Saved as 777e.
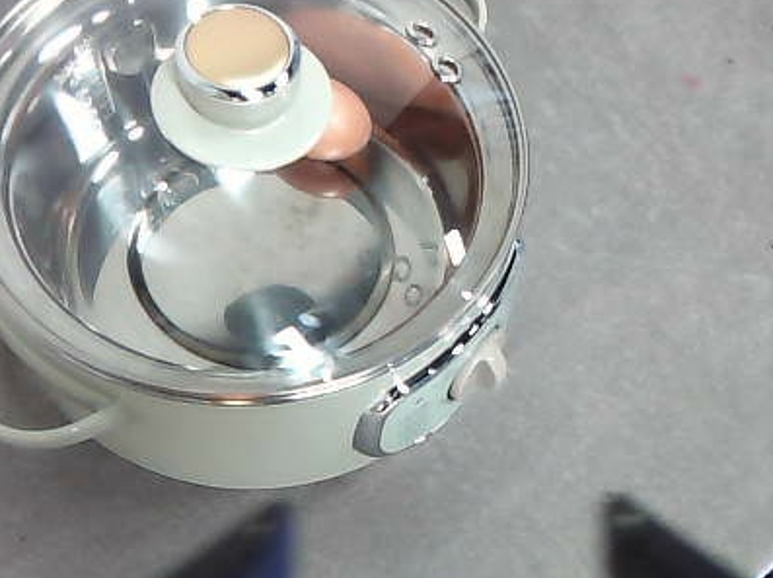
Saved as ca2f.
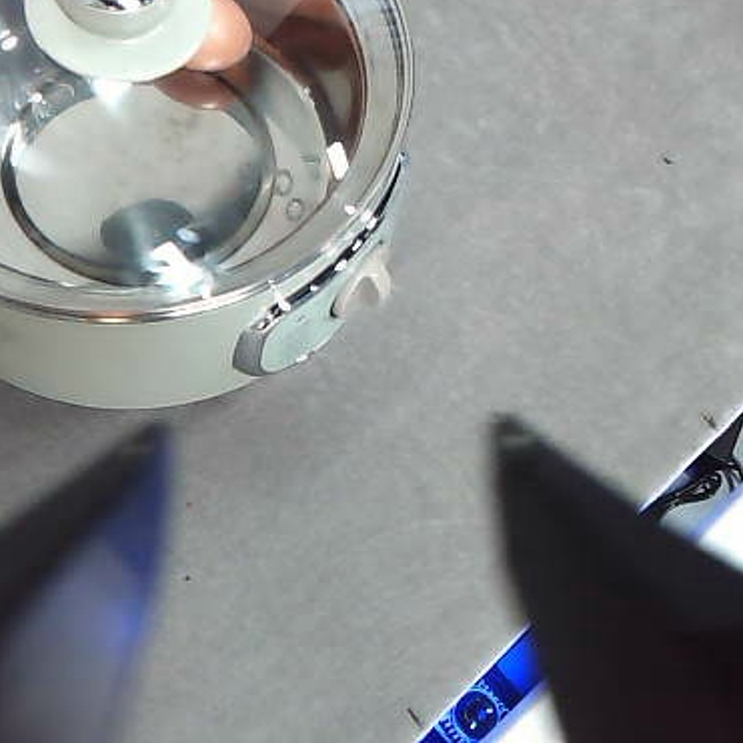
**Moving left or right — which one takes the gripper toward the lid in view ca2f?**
Left.

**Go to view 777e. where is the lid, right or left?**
Left.

